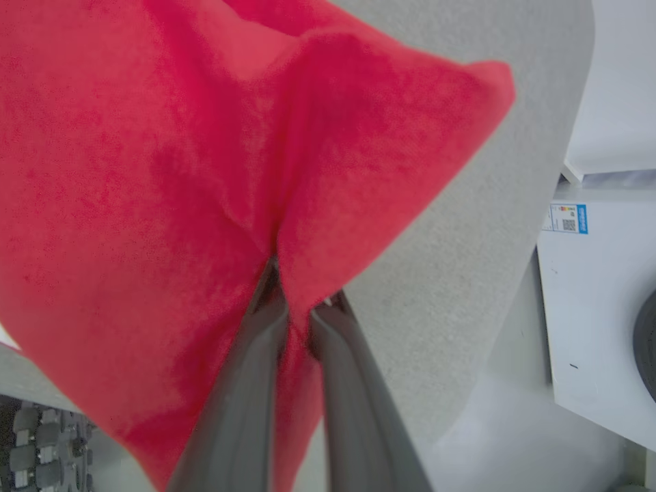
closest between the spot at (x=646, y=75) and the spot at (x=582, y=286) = spot at (x=646, y=75)
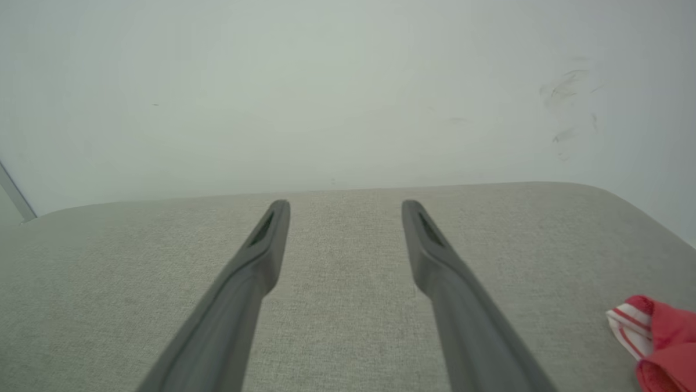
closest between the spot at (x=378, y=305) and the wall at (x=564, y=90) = spot at (x=378, y=305)
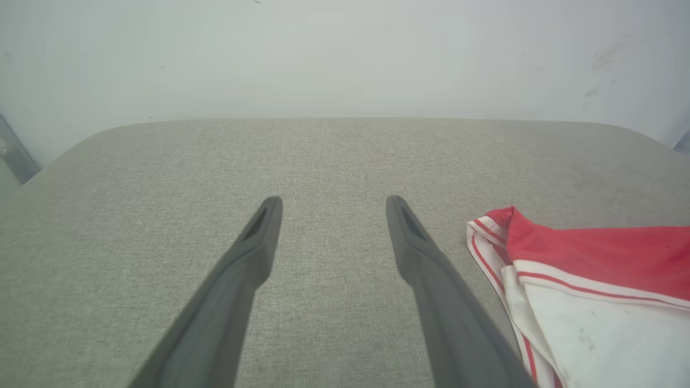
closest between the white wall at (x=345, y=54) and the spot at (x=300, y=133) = spot at (x=300, y=133)
